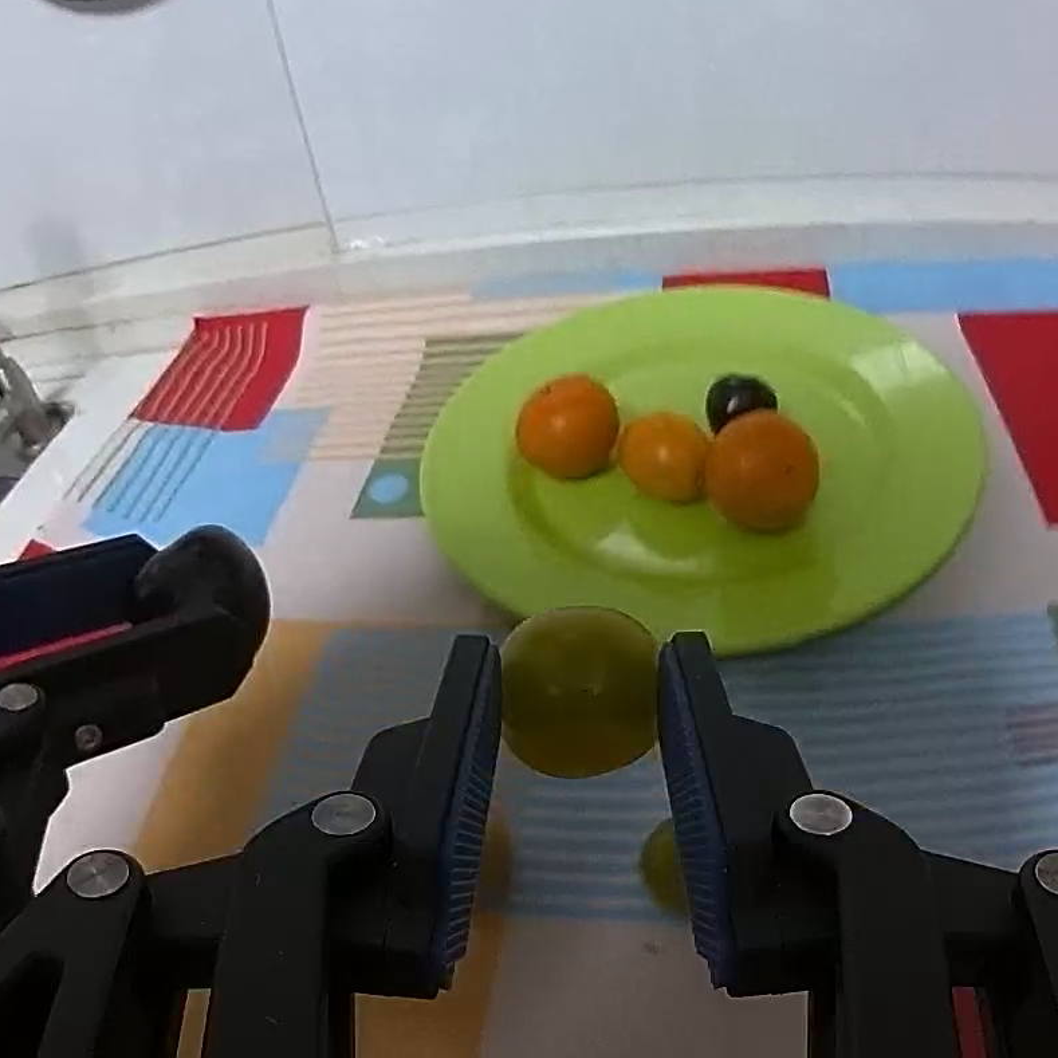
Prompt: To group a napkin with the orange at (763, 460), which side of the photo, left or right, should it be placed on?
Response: right

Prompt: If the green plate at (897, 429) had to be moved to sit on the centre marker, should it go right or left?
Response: left

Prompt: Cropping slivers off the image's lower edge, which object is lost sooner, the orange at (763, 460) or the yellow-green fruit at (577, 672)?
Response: the yellow-green fruit

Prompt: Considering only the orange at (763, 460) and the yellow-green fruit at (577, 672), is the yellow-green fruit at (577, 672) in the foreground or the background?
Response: the foreground

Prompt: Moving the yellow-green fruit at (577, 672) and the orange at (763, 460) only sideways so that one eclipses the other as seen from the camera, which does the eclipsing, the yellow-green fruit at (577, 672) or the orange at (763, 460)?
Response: the yellow-green fruit

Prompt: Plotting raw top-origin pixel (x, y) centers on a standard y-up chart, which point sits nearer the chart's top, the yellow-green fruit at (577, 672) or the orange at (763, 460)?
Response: the yellow-green fruit

